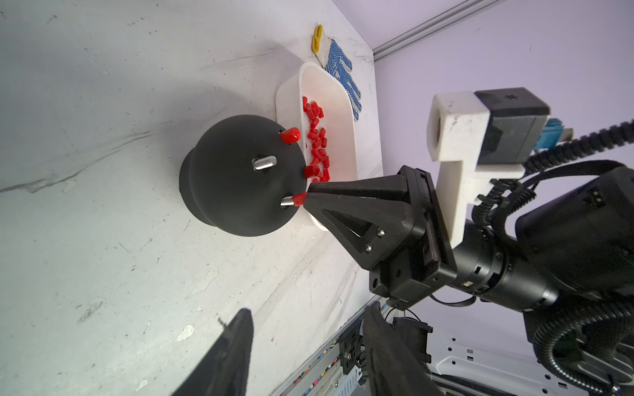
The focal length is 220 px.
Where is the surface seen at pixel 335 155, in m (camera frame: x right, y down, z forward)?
(0.048, -0.076, 0.457)

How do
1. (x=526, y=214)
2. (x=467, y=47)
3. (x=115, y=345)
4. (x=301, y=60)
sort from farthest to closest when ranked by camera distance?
(x=467, y=47), (x=301, y=60), (x=115, y=345), (x=526, y=214)

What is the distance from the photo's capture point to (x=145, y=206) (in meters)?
0.214

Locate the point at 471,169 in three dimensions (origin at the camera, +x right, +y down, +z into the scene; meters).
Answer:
(0.089, -0.013, 0.125)

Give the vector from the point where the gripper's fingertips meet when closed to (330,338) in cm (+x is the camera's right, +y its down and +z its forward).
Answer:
(3.6, 20.8, 33.3)

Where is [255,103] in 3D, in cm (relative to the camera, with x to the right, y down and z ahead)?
(-8.5, -12.8, 33.2)

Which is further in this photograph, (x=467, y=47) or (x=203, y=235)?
(x=467, y=47)

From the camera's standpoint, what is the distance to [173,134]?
239 mm

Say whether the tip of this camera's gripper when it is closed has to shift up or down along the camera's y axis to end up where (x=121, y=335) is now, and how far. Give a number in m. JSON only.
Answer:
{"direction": "down", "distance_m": 0.063}

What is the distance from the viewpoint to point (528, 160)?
0.413 ft

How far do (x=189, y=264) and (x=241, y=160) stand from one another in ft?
0.441

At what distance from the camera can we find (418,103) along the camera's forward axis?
72.7cm

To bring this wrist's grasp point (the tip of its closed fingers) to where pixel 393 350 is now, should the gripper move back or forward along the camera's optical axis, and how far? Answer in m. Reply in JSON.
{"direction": "back", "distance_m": 0.023}

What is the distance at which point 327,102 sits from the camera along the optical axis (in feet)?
1.460

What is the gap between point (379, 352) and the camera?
0.079 metres

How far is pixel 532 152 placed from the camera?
126 millimetres

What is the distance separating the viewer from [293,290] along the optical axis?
362 millimetres

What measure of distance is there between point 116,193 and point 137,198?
0.016 meters

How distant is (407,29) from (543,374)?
0.829m

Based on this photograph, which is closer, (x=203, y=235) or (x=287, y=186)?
(x=287, y=186)

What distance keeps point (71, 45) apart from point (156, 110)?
0.225 ft

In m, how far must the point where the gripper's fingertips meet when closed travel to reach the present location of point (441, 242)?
0.108

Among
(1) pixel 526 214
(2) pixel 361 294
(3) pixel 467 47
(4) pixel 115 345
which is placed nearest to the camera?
(1) pixel 526 214

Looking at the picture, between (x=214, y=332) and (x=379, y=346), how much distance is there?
24.3 cm

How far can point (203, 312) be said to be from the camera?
0.249m

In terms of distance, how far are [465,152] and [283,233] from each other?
280 millimetres

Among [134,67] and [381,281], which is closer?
[381,281]
